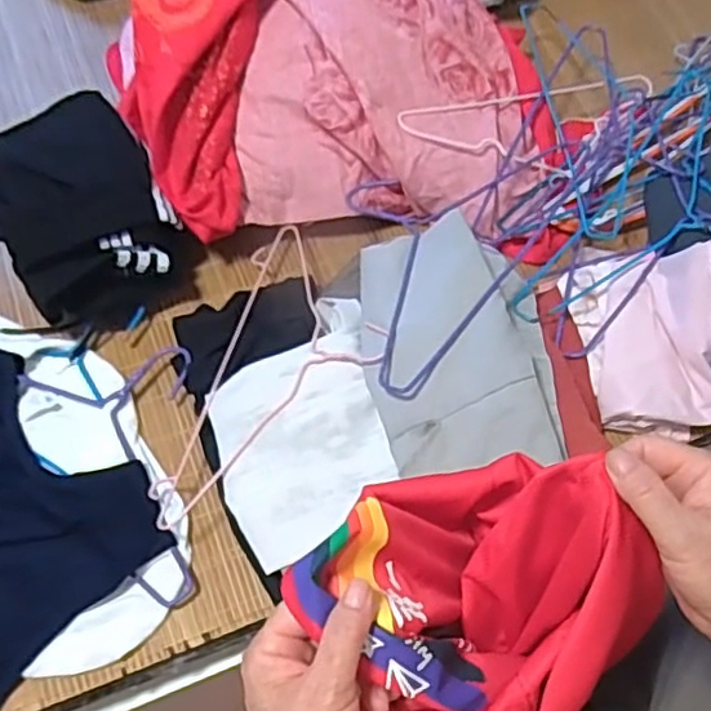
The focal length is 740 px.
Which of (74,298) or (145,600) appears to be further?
(74,298)

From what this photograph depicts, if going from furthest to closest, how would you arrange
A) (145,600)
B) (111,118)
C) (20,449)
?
(111,118)
(20,449)
(145,600)

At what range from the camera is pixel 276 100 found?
2.893 ft

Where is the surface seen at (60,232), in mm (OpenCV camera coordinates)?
(-282, -110, 840)

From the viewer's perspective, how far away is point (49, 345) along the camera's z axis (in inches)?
34.24

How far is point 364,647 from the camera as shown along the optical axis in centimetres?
36.9

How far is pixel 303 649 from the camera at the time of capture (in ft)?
1.238

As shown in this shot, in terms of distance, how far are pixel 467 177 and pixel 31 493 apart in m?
0.563

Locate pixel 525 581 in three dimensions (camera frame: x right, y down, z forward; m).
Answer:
(0.102, 0.136, 0.423)

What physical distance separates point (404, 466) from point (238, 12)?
0.515 m

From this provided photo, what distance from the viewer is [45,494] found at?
772mm

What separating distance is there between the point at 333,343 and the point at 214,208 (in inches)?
8.25

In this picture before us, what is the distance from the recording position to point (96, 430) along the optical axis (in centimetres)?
81.6

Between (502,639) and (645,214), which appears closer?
(502,639)

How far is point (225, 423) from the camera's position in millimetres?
763

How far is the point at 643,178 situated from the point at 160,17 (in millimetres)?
537

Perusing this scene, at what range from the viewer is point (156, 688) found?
72.8 centimetres

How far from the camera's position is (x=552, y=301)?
0.808 m

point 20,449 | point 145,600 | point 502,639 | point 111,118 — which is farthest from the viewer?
point 111,118

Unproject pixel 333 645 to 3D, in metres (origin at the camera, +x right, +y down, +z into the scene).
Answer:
(-0.011, 0.142, 0.353)

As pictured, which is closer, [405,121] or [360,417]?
[360,417]

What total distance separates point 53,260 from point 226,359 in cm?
19.0

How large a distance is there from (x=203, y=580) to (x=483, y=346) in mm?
347
